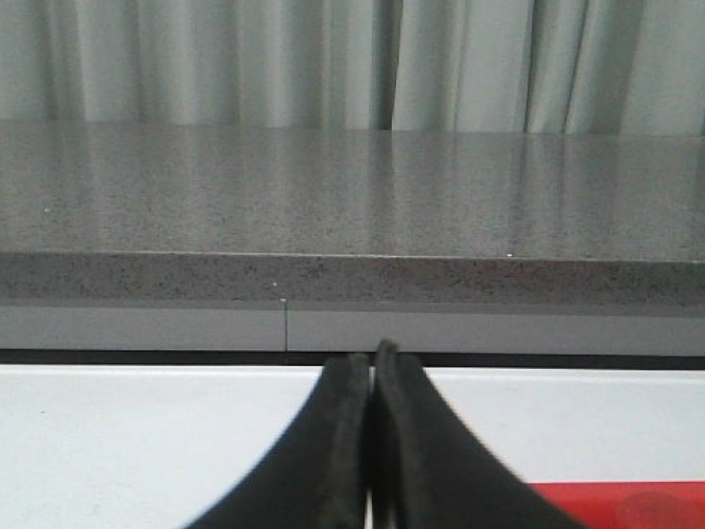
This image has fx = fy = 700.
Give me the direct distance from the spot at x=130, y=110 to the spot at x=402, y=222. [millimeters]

~630 mm

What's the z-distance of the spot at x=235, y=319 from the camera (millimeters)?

~571 mm

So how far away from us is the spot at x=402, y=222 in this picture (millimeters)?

~628 mm

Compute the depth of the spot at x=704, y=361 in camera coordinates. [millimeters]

~587 mm

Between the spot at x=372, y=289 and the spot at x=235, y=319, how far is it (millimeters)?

~114 mm

